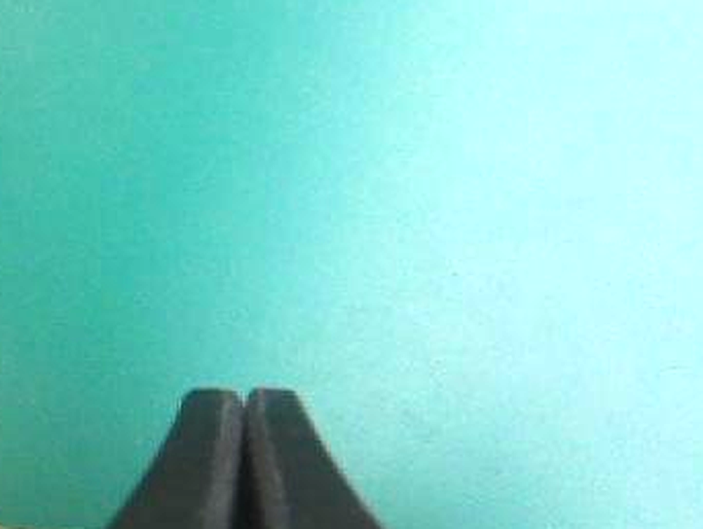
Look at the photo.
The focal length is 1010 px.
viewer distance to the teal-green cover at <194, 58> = 0.376 m.
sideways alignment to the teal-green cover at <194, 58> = Left 0.016 m.
